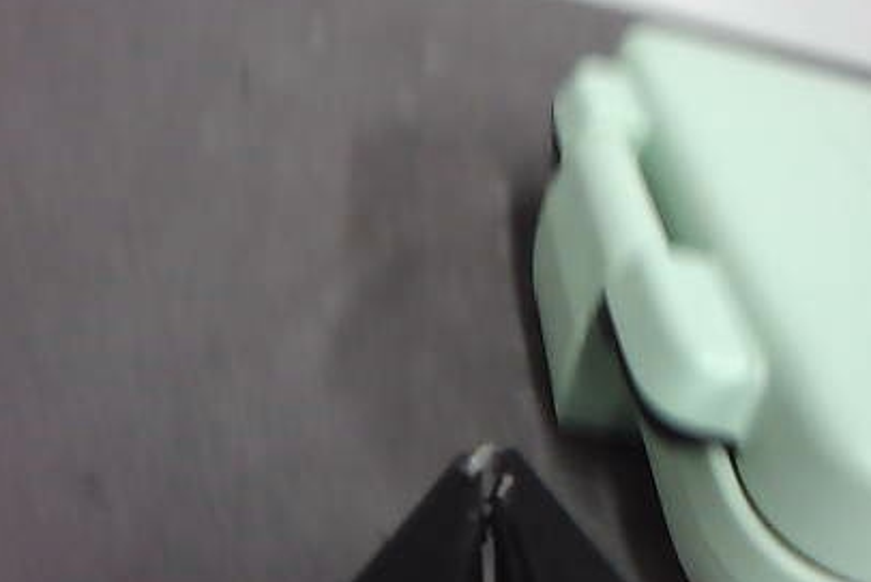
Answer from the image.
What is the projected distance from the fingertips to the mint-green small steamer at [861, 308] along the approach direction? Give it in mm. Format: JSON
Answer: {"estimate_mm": 128}
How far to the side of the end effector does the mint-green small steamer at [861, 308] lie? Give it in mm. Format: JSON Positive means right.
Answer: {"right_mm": 96}
